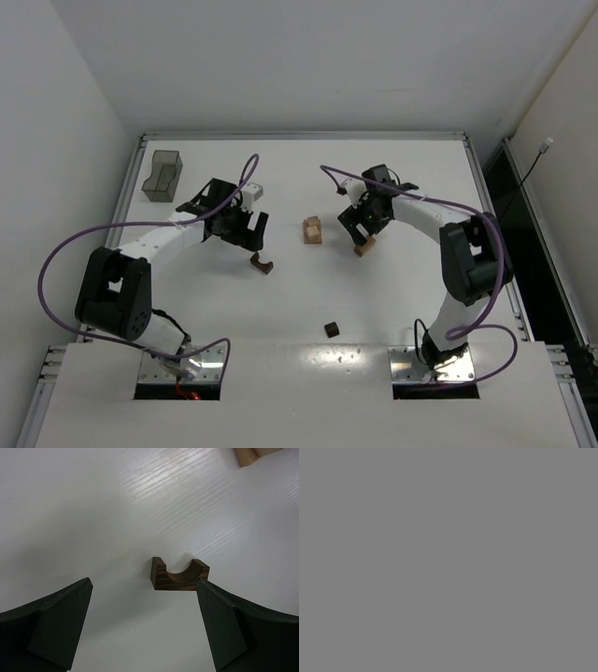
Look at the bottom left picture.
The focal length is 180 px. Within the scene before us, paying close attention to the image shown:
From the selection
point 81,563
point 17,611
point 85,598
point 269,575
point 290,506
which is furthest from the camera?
point 269,575

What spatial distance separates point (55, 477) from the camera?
0.175m

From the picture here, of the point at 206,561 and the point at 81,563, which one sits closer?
the point at 81,563

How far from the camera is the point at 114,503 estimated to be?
7.52 inches

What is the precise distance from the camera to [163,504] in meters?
0.200

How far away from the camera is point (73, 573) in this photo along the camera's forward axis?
0.674ft

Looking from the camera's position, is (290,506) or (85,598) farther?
(290,506)

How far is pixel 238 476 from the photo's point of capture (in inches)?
8.05

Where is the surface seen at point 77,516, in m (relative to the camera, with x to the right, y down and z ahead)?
(-0.077, -0.045, 0.189)

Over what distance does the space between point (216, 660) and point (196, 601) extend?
13.6 centimetres

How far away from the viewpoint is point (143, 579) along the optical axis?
0.728 feet

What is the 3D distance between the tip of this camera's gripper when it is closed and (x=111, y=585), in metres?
0.080

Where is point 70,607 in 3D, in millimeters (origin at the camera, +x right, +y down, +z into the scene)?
(-50, 30, 113)

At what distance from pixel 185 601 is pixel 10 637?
0.666 feet

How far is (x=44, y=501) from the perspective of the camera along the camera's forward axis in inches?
7.06

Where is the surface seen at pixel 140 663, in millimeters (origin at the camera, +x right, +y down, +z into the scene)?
(-15, 148, 260)

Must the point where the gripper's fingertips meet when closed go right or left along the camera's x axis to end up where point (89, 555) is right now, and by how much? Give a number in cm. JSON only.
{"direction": "left", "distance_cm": 6.2}

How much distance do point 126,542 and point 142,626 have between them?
0.115 metres

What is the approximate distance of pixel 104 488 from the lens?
0.185m

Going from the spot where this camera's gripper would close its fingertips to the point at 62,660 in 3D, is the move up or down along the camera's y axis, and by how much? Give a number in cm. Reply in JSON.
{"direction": "down", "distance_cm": 3.8}

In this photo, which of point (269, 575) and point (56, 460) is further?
point (269, 575)

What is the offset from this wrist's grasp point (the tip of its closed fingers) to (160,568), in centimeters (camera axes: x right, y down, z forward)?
(1.7, -1.0, 4.3)

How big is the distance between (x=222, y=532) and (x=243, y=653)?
0.169 meters

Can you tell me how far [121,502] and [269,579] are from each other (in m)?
0.225

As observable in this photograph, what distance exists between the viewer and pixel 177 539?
21.4 centimetres

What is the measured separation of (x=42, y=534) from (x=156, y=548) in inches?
4.81

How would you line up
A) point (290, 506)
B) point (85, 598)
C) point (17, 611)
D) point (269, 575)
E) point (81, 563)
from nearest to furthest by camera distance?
point (17, 611)
point (85, 598)
point (81, 563)
point (290, 506)
point (269, 575)
